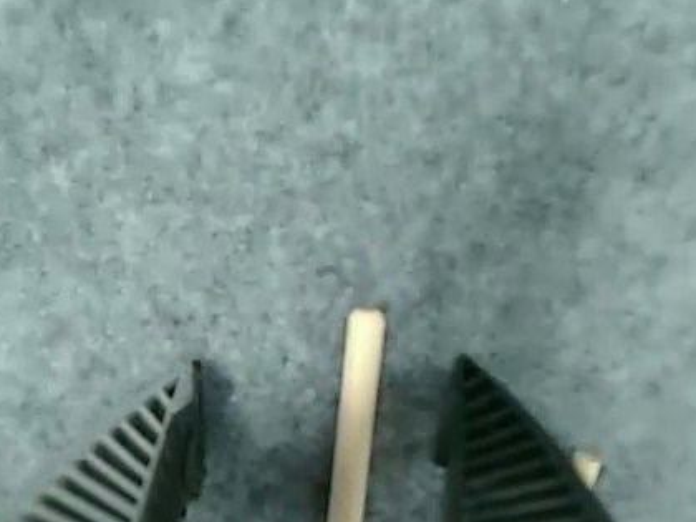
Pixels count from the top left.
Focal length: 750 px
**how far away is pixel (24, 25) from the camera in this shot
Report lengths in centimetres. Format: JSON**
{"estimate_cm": 9.2}

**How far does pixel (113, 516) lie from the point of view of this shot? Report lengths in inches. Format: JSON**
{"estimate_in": 3.5}

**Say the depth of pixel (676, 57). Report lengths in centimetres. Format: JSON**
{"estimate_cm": 11.4}

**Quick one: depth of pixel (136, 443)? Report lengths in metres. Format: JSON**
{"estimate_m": 0.099}

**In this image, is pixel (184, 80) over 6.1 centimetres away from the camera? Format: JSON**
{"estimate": true}

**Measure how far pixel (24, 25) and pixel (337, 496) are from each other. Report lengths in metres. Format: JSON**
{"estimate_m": 0.079}

